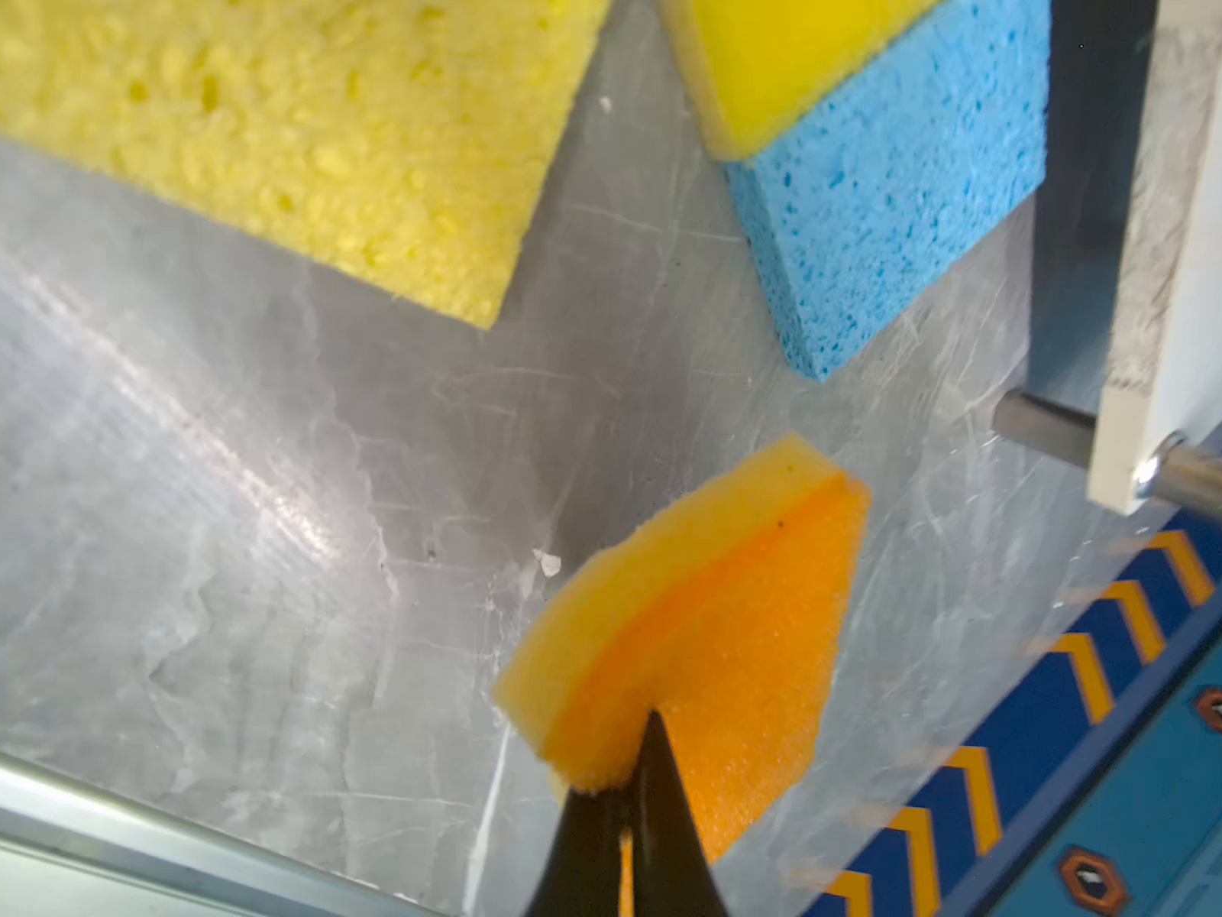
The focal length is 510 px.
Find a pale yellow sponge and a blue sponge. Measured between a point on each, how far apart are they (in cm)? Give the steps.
Pale yellow sponge: pixel (356, 128), depth ~ 9.5 cm
Blue sponge: pixel (911, 160), depth ~ 16.0 cm
Difference in the image plane ~ 14.2 cm
Depth difference = 16.0 - 9.5 = 6.5 cm
Distance = sqrt(difference in the image plane**2 + depth difference**2) = sqrt(14.2**2 + 6.5**2) = 15.6 cm
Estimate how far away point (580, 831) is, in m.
0.067
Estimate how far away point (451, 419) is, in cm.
14.1
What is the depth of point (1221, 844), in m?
0.419
